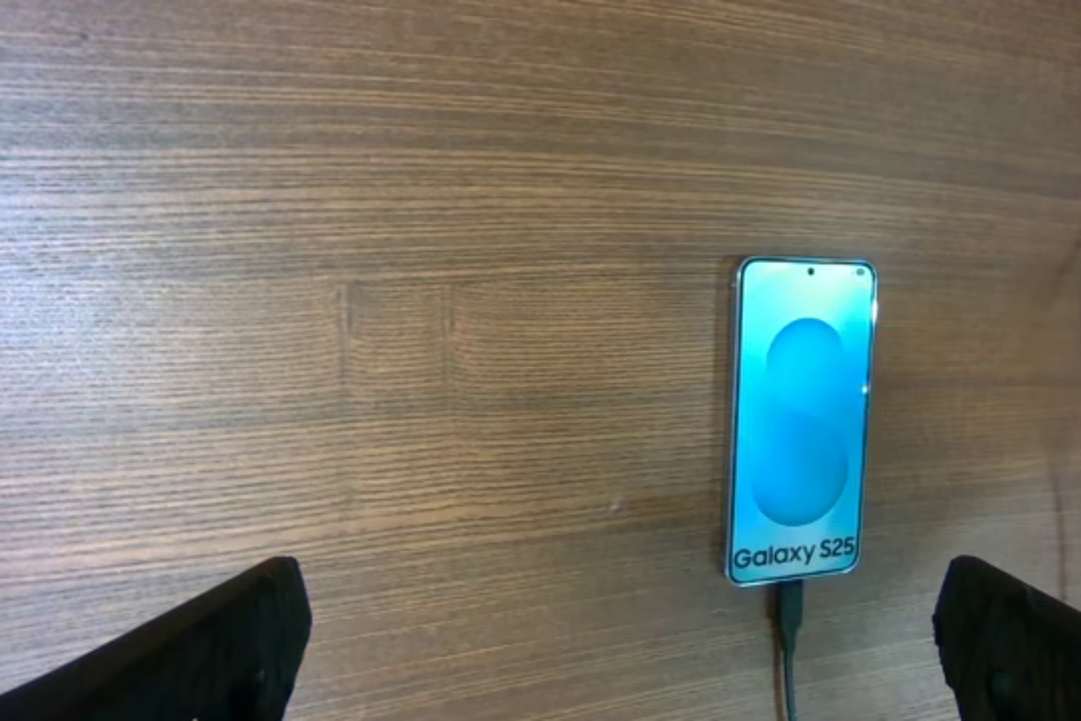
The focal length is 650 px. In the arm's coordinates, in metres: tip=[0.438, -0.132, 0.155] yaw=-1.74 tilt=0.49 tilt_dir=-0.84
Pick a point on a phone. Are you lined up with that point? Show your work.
Phone: at (807, 307)
Where the gripper would land: (488, 414)
Offset right in the image ≈ 0.140 m
Offset up in the image ≈ 0.043 m
Image right, in the arm's axes = (cos(yaw), sin(yaw)) = (cos(-1.74), sin(-1.74)) = (-0.168, -0.986)
Image up, in the arm's axes = (-sin(yaw), cos(yaw)) = (0.986, -0.168)
Move = offset right × image right + offset up × image up = 0.140 × (-0.168, -0.986) + 0.043 × (0.986, -0.168) = (0.019, -0.145) m
Goal = tip + move = (0.438, -0.132) + (0.019, -0.145) = (0.457, -0.277) m
Length of the move = √(0.019² + (-0.145)²) = 0.146 m
Lined up (within 0.02 m)? 0.146 ≥ 0.02, so no
